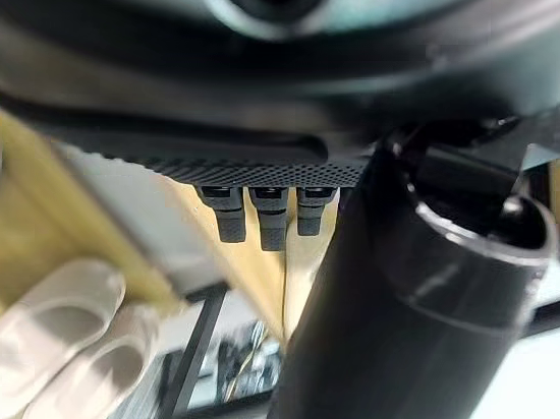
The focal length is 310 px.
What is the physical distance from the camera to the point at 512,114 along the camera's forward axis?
0.177ft

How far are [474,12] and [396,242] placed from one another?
36mm

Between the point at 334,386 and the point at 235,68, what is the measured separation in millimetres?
66

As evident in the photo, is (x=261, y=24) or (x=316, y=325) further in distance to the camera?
(x=316, y=325)

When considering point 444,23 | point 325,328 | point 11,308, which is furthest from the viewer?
point 11,308

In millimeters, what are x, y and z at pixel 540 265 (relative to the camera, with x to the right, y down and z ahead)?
(45, 10, 49)

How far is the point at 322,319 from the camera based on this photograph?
6.8 centimetres

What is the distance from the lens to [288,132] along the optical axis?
0.200 feet

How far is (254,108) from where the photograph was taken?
5.6 centimetres

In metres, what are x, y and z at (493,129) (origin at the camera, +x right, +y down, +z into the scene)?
(0.040, -0.015, 0.055)

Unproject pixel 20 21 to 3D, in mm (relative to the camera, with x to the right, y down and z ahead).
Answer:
(-37, -27, 48)

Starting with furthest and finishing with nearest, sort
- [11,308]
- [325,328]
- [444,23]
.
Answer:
[11,308] → [325,328] → [444,23]

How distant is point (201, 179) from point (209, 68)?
0.042 meters

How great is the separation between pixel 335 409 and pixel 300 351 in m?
0.015

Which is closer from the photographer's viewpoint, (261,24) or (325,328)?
(261,24)

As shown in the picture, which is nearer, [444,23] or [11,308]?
[444,23]

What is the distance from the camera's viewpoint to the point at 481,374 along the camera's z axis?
0.056 meters

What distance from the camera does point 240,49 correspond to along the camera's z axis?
0.162 ft

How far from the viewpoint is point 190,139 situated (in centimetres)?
6.5

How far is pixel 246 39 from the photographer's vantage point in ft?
0.160

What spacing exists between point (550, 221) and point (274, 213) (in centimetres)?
10.8

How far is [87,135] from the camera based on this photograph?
6.4 cm
